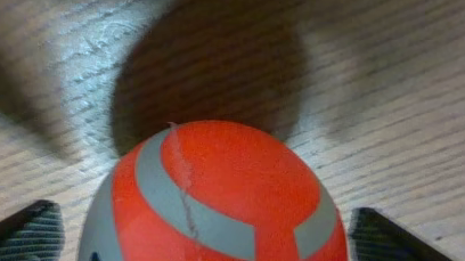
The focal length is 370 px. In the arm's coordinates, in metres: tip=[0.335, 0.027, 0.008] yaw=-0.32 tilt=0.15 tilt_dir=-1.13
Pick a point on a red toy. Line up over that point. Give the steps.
Red toy: pixel (214, 226)
Going straight down, the gripper lands at: (195, 175)
Error right in the image ~ 0.000 m
Error up in the image ~ 0.028 m, after correcting for the viewing angle (in raw pixels, the point is below the landing spot)
Image right, in the arm's axes = (cos(yaw), sin(yaw)) = (cos(-0.32), sin(-0.32)) = (0.949, -0.315)
Image up, in the arm's axes = (-sin(yaw), cos(yaw)) = (0.315, 0.949)
Move = error right * image right + error up * image up = 0.000 * (0.949, -0.315) + 0.028 * (0.315, 0.949) = (0.009, 0.027) m
Goal = tip + move = (0.335, 0.027) + (0.009, 0.027) = (0.344, 0.054) m
Length of the move = sqrt(0.009**2 + 0.027**2) = 0.028 m
Lined up before moving (within 0.02 m)? 0.028 >= 0.02, so no
